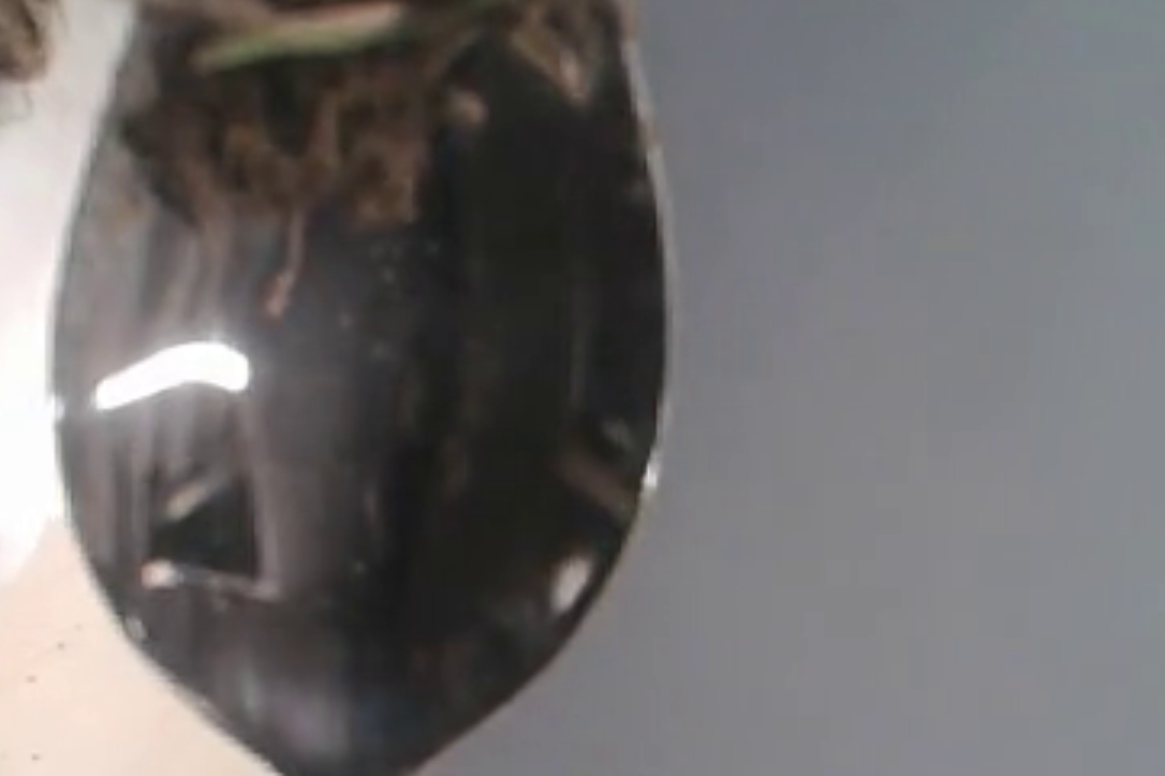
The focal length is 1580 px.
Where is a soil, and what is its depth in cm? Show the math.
Location: (365, 8)
Edges: (162, 46), (613, 46)
Size in pixels = 613 − 162 = 451 px
Real size ≈ 2.9 cm
Depth = focal length × real size / size in pixels = 1580 × 2.9 / 451 = 10.2 cm
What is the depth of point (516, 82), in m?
0.104
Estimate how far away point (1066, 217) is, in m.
0.646
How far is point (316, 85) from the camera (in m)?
0.103
